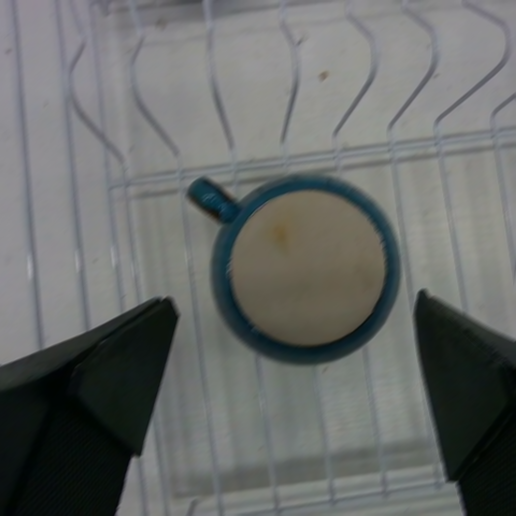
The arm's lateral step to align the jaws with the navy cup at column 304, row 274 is 0.5 cm right.
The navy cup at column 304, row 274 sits 16.4 cm from the camera.
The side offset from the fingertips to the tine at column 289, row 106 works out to 0.5 cm left.
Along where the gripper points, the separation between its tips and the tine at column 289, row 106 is 16.4 cm.
